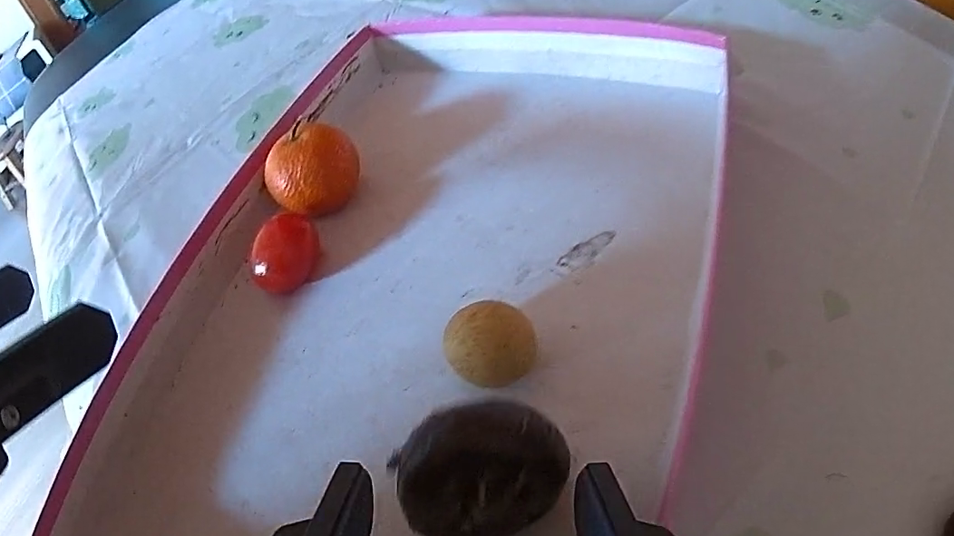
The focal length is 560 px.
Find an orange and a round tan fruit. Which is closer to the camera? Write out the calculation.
Orange: pixel (310, 170), depth ≈ 20.7 cm
Round tan fruit: pixel (491, 346), depth ≈ 15.8 cm
Comparison: 15.8 < 20.7
Answer: round tan fruit
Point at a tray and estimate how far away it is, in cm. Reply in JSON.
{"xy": [541, 162], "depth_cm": 22.1}
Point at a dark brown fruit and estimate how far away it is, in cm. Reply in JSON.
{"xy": [481, 470], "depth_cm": 12.0}
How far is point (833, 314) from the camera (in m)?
0.166
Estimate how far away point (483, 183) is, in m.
0.221
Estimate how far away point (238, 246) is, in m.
0.226
